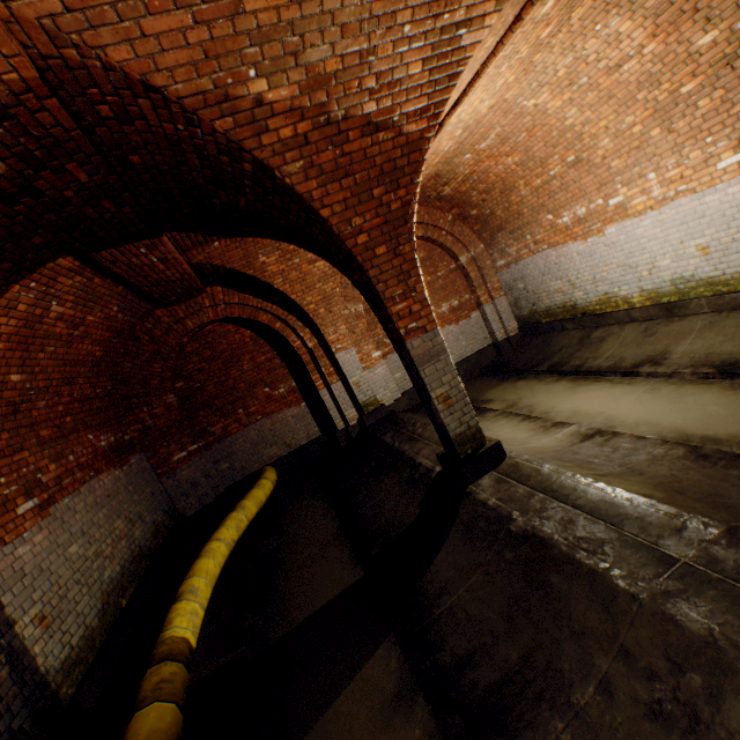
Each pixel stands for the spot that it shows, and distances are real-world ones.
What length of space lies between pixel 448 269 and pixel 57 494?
924 centimetres

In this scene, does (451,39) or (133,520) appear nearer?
(451,39)

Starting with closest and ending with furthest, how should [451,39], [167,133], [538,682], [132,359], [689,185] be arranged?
[538,682]
[167,133]
[451,39]
[689,185]
[132,359]

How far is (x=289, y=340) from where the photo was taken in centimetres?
870

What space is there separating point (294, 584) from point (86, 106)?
5.31 m

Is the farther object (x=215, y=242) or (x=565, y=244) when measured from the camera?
(x=565, y=244)

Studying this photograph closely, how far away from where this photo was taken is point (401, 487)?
18.1ft

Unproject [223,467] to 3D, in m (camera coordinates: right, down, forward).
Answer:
(-3.51, 2.35, 8.88)

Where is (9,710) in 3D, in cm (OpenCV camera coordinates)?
(-293, 277, 301)

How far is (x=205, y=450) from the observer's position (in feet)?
28.8

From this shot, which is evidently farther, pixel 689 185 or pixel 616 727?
pixel 689 185

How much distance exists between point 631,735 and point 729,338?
5.58 m

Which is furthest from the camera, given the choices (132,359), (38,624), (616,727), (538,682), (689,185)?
(132,359)

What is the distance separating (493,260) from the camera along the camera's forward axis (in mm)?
9875

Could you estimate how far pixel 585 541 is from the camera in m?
2.84

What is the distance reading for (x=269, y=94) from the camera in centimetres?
279

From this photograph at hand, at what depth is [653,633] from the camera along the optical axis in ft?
6.97

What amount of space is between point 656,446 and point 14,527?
688 centimetres

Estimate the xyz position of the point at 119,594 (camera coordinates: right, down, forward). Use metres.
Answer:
(-3.34, 3.00, 4.94)

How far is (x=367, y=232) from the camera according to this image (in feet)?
12.9

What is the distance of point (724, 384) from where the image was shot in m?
4.74

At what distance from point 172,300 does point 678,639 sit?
27.1ft

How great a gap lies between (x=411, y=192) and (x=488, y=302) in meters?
6.80
